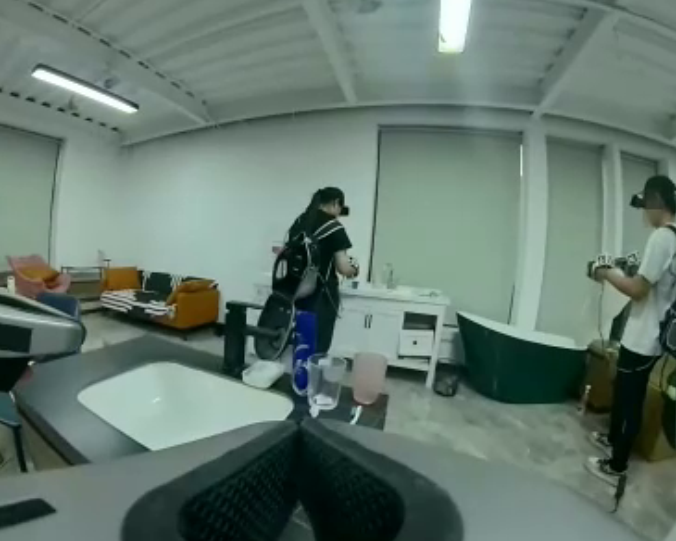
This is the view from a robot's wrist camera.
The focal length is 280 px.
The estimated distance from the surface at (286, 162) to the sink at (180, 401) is 10 ft.
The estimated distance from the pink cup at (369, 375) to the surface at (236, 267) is 10 ft.
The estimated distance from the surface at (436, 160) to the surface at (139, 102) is 12 ft.
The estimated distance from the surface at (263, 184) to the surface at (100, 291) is 10 ft.
